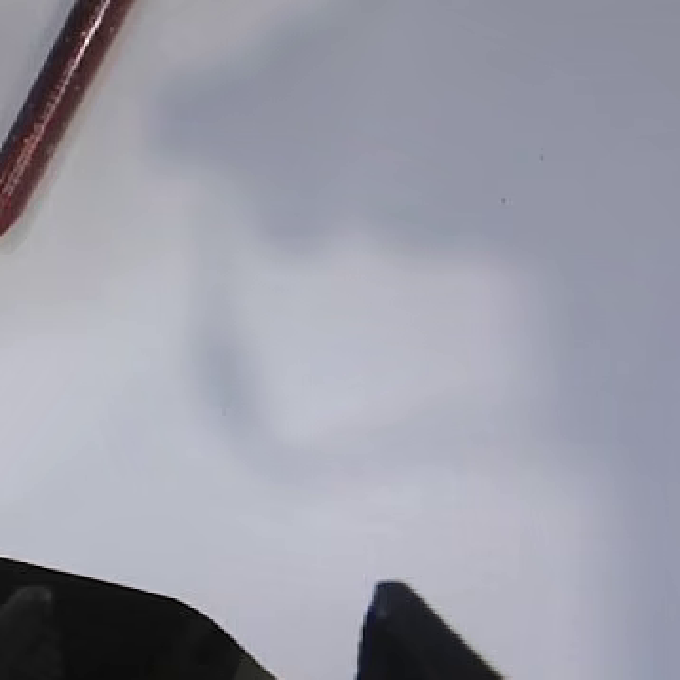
**Question:** L/R offset to the red pen at (x=88, y=33) from the tips? Use cm. Digits only. Count left as positive.
**Answer:** 3.0

**Question:** How deep is the red pen at (x=88, y=33) relative to the fingertips, in the gripper's pointing direction? Use cm. Digits only.
**Answer:** 20.2

